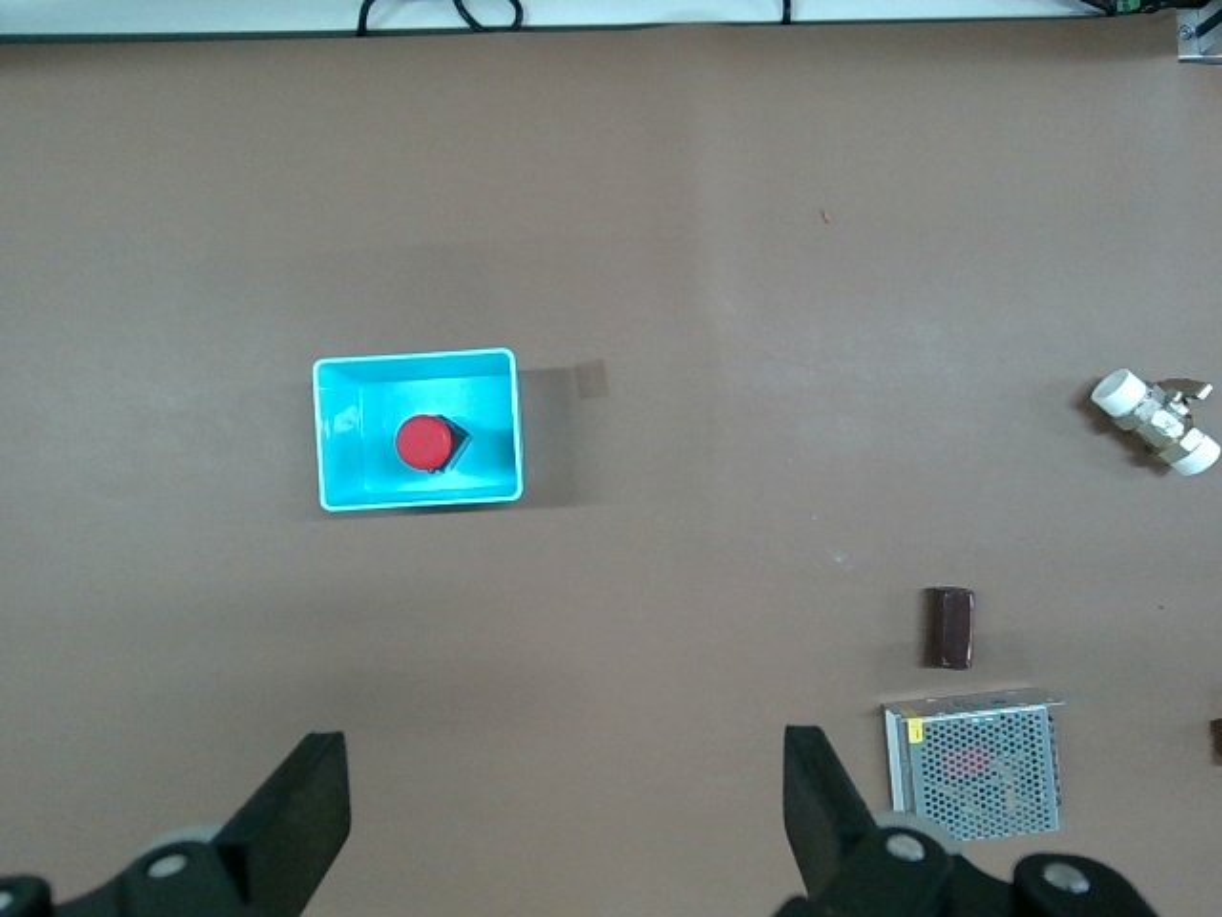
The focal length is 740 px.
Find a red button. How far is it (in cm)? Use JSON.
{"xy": [426, 438], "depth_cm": 51.8}
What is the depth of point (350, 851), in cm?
60.1
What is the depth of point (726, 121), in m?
0.589
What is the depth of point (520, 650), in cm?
59.9
